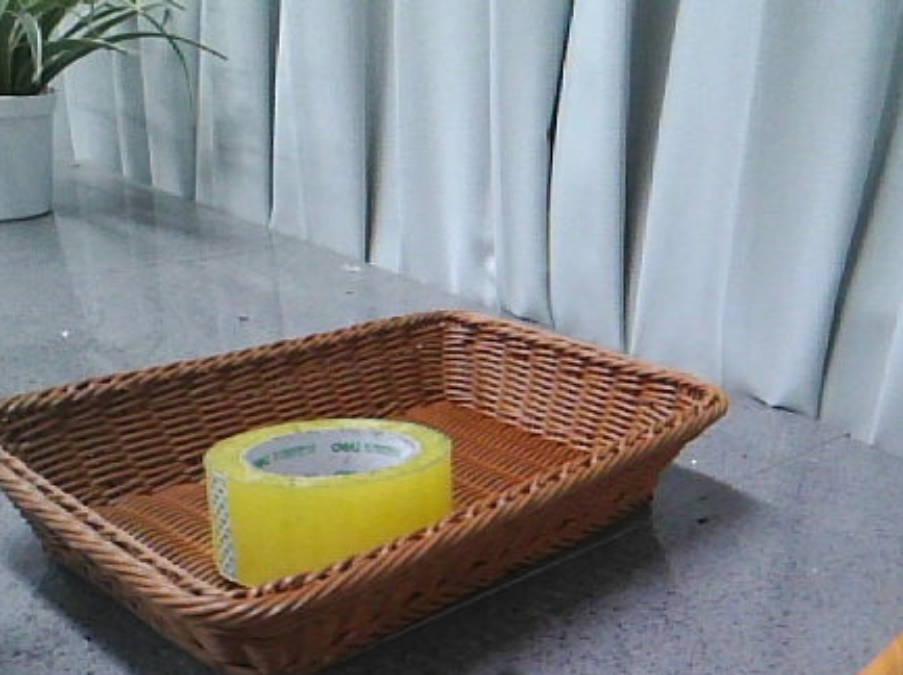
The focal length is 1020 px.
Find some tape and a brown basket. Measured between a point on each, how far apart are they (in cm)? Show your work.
Tape: at (305, 494), depth ≈ 41.8 cm
Brown basket: at (564, 428), depth ≈ 63.5 cm
Gap across the image ≈ 11.8 cm
Depth gap = 63.5 − 41.8 = 21.7 cm
Straight-line distance = √(gap across the image² + depth gap²) = √(11.8² + 21.7²) = 24.7 cm
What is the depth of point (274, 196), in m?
1.186
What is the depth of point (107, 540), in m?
0.384
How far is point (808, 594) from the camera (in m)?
0.512
